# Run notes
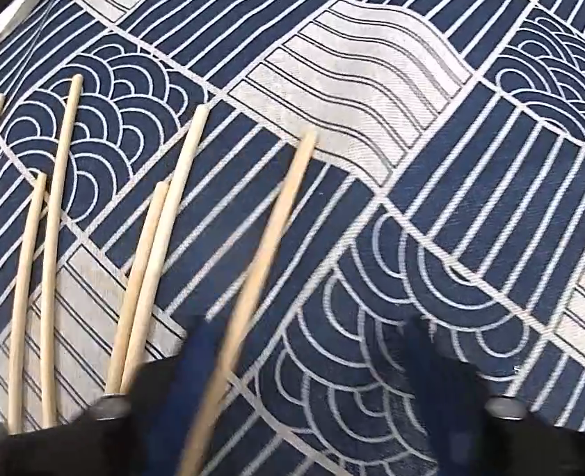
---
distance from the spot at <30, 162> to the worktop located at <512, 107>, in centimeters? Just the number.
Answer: 19.4
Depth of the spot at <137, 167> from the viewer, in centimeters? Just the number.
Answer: 14.6
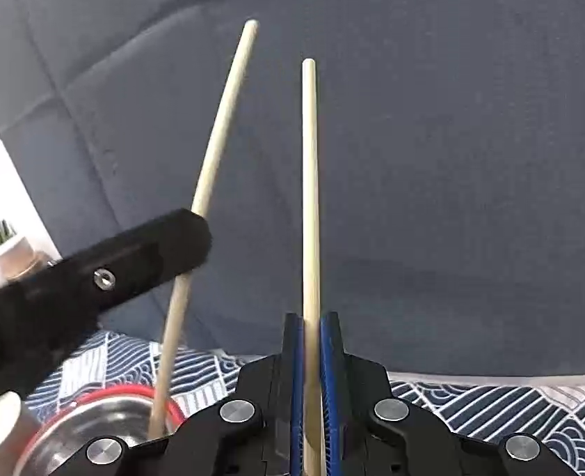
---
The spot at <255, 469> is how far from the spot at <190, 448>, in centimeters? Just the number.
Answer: 1.2
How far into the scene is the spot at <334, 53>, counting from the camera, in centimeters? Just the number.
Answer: 21.2
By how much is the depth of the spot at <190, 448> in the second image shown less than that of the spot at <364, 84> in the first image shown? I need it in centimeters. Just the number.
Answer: 8.3
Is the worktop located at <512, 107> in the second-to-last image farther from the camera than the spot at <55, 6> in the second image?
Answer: nope
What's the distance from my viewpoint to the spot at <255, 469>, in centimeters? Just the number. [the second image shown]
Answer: 6.9
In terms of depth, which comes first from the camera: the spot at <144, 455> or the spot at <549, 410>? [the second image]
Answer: spot at <144, 455>
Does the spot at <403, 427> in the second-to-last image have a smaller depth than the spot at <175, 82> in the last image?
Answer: yep
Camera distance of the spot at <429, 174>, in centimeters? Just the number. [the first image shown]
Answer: 14.0
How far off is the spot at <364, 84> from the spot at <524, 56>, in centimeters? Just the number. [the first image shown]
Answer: 7.7
